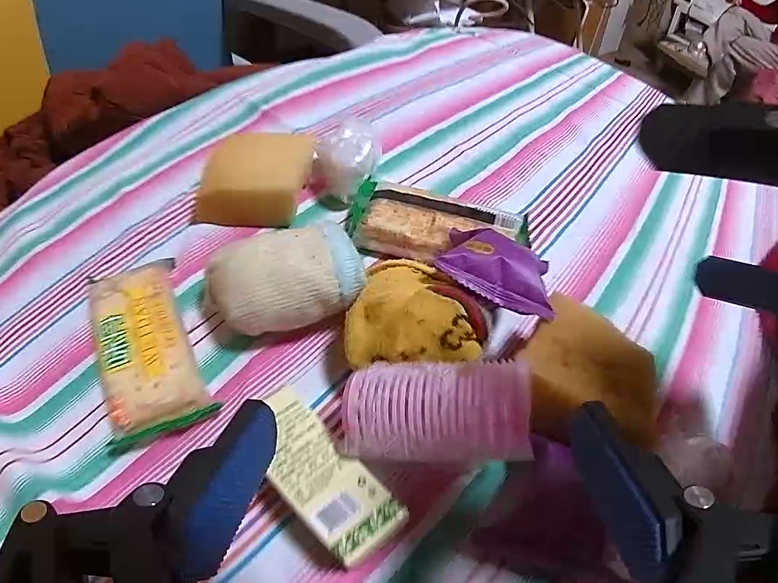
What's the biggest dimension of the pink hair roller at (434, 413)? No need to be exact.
about 64 millimetres
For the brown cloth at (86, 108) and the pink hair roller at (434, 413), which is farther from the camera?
the brown cloth
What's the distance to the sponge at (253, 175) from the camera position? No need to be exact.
about 249 millimetres
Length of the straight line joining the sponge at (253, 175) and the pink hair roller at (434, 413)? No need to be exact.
about 184 millimetres
